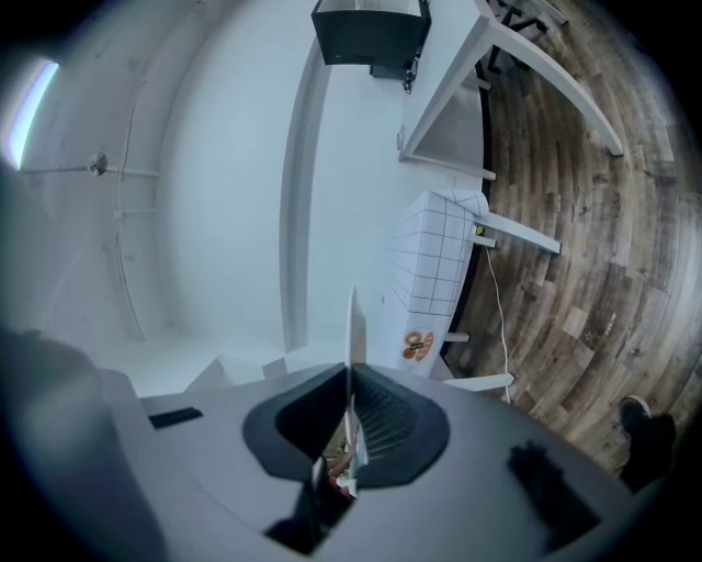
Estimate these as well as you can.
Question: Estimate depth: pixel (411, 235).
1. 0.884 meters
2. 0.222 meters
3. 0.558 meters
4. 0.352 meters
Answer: 3. 0.558 meters

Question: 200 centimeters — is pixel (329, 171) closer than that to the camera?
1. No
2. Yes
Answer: 2. Yes

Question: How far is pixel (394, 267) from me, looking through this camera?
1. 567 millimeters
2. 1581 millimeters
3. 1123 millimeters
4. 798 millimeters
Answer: 4. 798 millimeters

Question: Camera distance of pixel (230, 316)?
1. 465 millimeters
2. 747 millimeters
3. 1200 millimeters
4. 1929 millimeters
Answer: 3. 1200 millimeters

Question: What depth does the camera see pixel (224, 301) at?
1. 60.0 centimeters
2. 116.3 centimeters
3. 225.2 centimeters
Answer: 2. 116.3 centimeters

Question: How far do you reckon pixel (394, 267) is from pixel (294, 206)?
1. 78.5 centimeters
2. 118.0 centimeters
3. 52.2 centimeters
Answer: 1. 78.5 centimeters

